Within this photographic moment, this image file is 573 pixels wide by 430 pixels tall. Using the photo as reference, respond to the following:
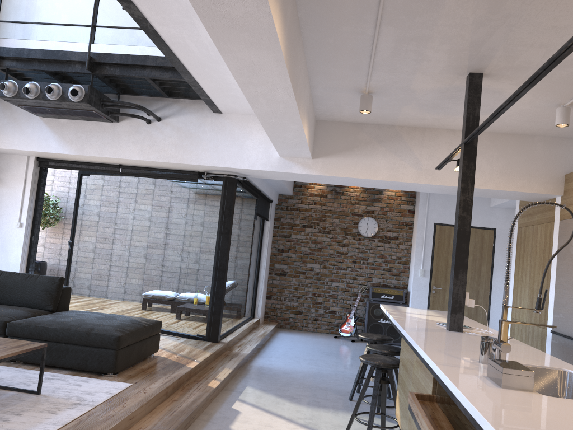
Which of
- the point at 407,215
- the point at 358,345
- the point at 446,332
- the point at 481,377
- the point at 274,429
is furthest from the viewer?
the point at 407,215

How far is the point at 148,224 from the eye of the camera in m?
6.58

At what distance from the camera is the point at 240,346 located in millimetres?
6401

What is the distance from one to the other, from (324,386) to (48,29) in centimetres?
471

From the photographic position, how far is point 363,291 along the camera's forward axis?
28.7 feet

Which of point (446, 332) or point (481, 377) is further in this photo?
point (446, 332)

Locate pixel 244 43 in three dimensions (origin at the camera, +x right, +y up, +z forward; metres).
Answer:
(-0.22, 0.94, 2.60)

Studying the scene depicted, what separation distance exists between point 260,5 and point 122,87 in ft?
12.7

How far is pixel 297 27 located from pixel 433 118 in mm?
2345

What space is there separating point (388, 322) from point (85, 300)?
482cm

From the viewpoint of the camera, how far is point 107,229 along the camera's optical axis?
6839mm

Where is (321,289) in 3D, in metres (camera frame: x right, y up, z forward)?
(0.63, -1.21, 8.95)

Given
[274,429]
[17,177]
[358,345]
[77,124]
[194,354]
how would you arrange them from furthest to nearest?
[358,345] > [17,177] > [77,124] > [194,354] > [274,429]

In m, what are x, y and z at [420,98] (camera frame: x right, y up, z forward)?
(1.21, 1.12, 4.48)

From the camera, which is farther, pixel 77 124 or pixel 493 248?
pixel 493 248

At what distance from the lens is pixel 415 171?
211 inches

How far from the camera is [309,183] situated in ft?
29.9

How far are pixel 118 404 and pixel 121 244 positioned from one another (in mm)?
3597

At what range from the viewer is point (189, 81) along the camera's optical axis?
465cm

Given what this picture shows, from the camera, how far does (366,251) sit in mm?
8918

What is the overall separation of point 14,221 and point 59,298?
189 centimetres

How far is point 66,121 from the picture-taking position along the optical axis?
585 cm

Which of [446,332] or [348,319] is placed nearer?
[446,332]
